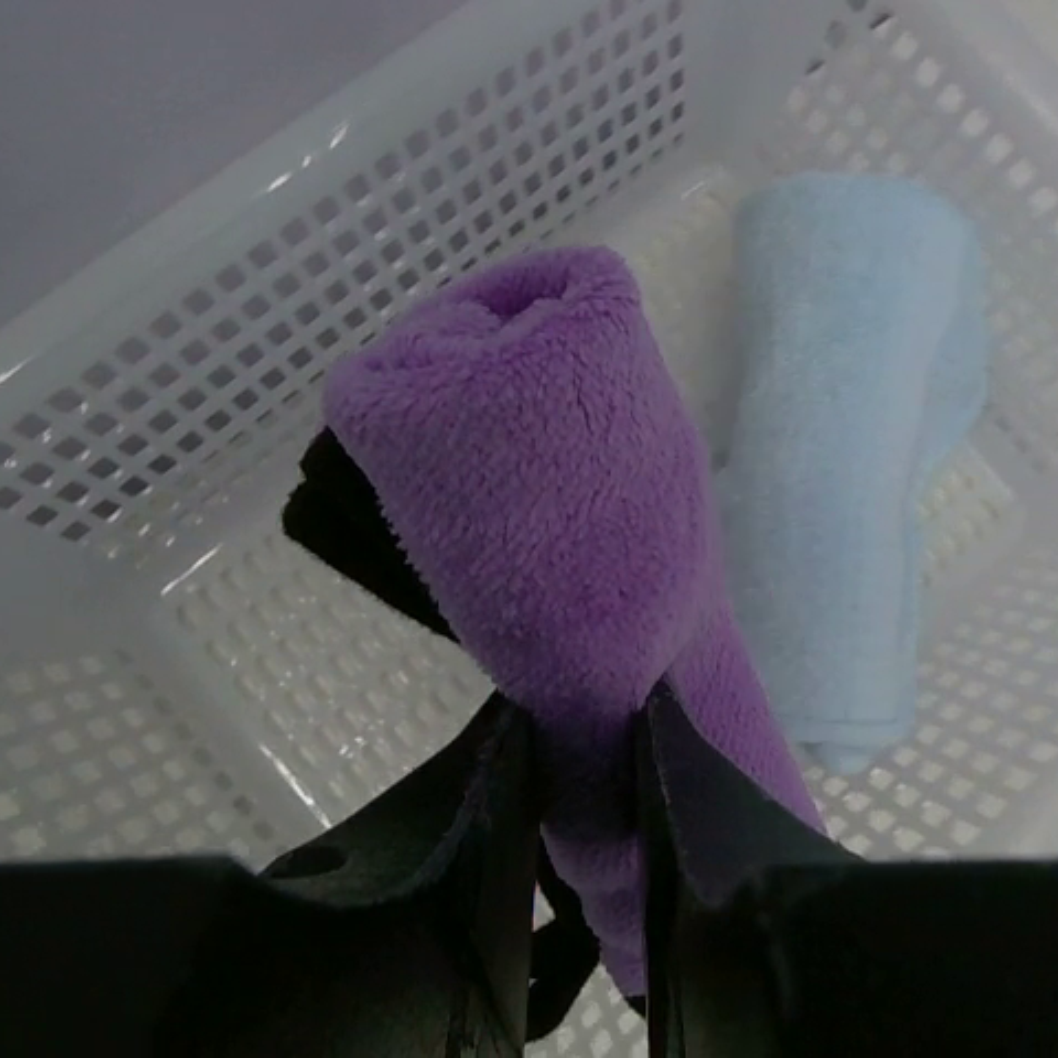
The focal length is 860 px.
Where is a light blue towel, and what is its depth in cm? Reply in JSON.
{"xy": [860, 285], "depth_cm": 24.9}
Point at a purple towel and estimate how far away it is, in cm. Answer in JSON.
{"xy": [519, 428], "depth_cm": 10.4}
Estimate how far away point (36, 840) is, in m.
0.216
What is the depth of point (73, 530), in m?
0.259
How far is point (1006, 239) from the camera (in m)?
0.272
